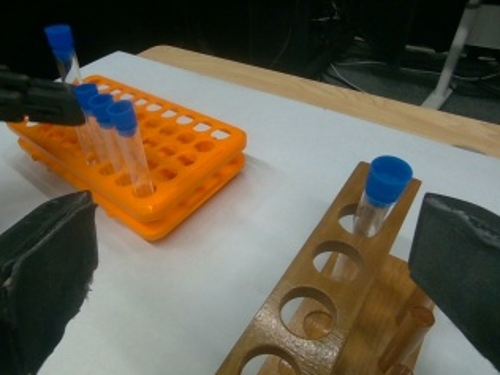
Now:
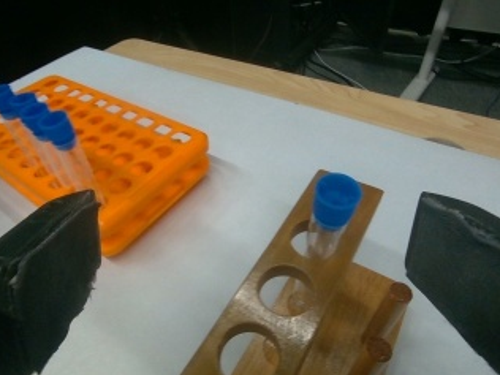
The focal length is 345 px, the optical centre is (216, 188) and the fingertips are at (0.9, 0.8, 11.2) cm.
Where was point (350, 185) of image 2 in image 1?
[402, 165]
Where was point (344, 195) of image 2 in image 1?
[396, 174]
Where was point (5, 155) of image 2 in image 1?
[57, 144]
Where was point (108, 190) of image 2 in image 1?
[155, 179]
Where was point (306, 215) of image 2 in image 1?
[352, 199]
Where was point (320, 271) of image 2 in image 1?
[367, 247]
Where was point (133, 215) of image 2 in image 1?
[177, 204]
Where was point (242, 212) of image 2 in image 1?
[276, 206]
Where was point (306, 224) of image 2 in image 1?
[354, 207]
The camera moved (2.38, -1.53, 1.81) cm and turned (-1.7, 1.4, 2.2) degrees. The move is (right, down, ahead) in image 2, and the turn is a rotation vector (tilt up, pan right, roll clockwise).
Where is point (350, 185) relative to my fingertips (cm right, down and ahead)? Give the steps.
Same point in image 1: (402, 165)
Lens distortion: small
Corrected for the turn = (402, 165) rotated by (1.7, -1.4, -2.2) degrees = (391, 148)
Parallax in x = 391 − 350 = 41 px
Pixels from centre = 391 − 216 = 175 px
Depth = (focal length × move right − pixels from centre × move ahead) ÷ parallax = (345 × 2.38 − 175 × 1.81) ÷ 41 = (821.1 − 316.75) ÷ 41 = 504.35 ÷ 41 = 12.3 cm
Right of the camera = (x − centre x) × depth ÷ focal length = (350 − 216) × 12.3 ÷ 345 = 4.8 cm
Down from the camera = (y − centre y) × depth ÷ focal length = (185 − 188) × 12.3 ÷ 345 = -0.1 cm
From the fingertips = (right, down, depth) − fingertips = (4.8, -0.1, 12.3) − (0.9, 0.8, 11.2) = (3.9, -0.9, 1.1) cm
Would the fingertips close on that exact spot? maybe
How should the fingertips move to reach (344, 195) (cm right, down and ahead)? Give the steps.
Same point in image 1: (396, 174)
Lens distortion: small
Corrected for the turn = (396, 174) rotated by (1.7, -1.4, -2.2) degrees = (385, 157)
Parallax in x = 385 − 344 = 41 px
Pixels from centre = 385 − 216 = 169 px
Depth = (focal length × move right − pixels from centre × move ahead) ÷ parallax = (345 × 2.38 − 169 × 1.81) ÷ 41 = (821.1 − 305.89) ÷ 41 = 515.21 ÷ 41 = 12.6 cm
Right of the camera = (x − centre x) × depth ÷ focal length = (344 − 216) × 12.6 ÷ 345 = 4.7 cm
Down from the camera = (y − centre y) × depth ÷ focal length = (195 − 188) × 12.6 ÷ 345 = 0.3 cm
From the fingertips = (right, down, depth) − fingertips = (4.7, 0.3, 12.6) − (0.9, 0.8, 11.2) = (3.8, -0.5, 1.4) cm
Would the fingertips close on that exact spot? maybe
